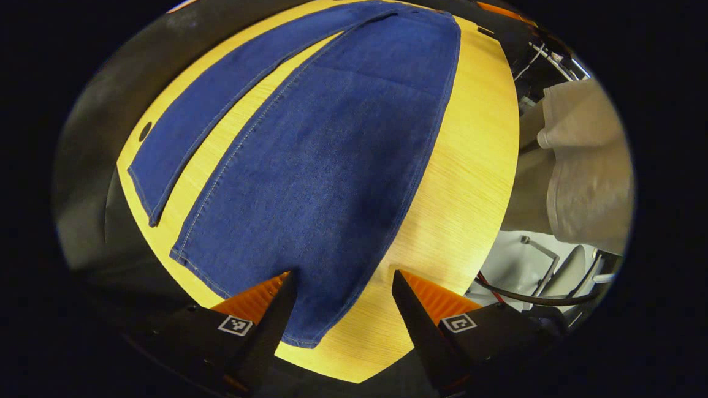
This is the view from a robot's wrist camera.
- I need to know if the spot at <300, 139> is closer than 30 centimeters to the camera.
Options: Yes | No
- Yes
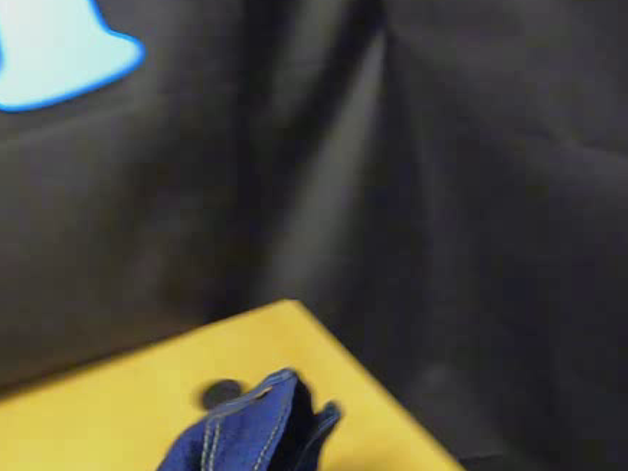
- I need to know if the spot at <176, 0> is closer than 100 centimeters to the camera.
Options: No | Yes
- Yes
